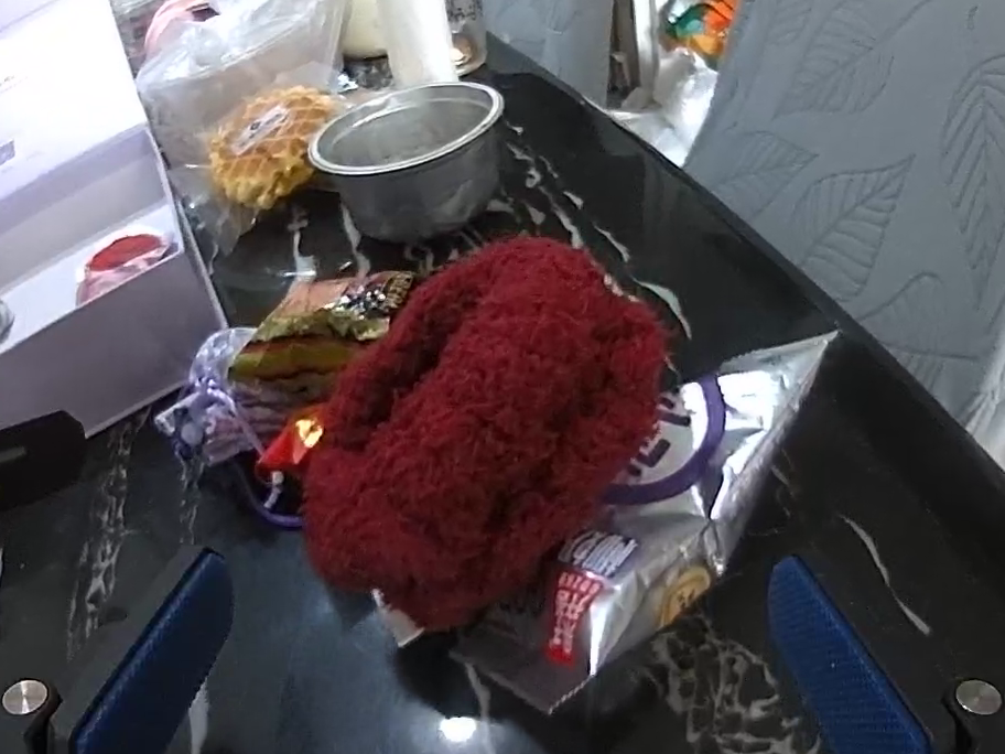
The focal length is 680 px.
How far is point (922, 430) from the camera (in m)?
0.204
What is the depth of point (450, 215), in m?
0.314
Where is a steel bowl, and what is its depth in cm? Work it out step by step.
Pixel: (390, 175)
Opposite edges: (336, 189), (497, 135)
Size in the image = sqrt((497 - 336)^2 + (189 - 135)^2) = 170 px
True size: about 7.8 cm
Depth = focal length * true size / size in the image = 680 * 7.8 / 170 = 31.2 cm
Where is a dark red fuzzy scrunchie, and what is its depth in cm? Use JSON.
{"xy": [482, 429], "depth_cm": 13.6}
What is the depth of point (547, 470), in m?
0.142
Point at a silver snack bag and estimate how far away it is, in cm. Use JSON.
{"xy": [671, 524], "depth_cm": 15.2}
